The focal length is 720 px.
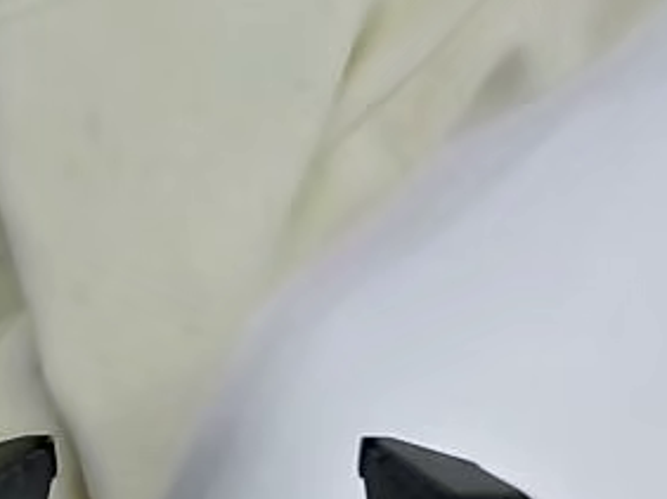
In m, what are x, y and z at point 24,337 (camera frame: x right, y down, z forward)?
(-0.048, 0.013, 0.106)

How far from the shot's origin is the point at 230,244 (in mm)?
120

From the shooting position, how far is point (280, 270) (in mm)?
126

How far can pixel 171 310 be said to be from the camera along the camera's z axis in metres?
0.113

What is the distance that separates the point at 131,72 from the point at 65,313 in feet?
0.136

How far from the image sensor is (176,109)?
0.404 feet

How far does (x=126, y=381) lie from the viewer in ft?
0.349

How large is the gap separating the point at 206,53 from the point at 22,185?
0.039 meters

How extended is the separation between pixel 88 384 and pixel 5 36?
0.185 feet

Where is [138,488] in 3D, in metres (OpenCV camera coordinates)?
(-0.030, 0.036, 0.104)

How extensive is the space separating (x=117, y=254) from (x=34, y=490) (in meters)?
0.042

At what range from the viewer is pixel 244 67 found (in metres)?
0.130

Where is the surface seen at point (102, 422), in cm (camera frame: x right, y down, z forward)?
(-3.5, 2.5, 10.3)

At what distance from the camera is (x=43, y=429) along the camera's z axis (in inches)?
4.03

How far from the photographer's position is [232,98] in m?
0.127

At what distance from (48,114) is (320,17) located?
0.166 ft

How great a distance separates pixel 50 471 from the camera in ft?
0.285

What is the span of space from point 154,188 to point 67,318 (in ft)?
0.085
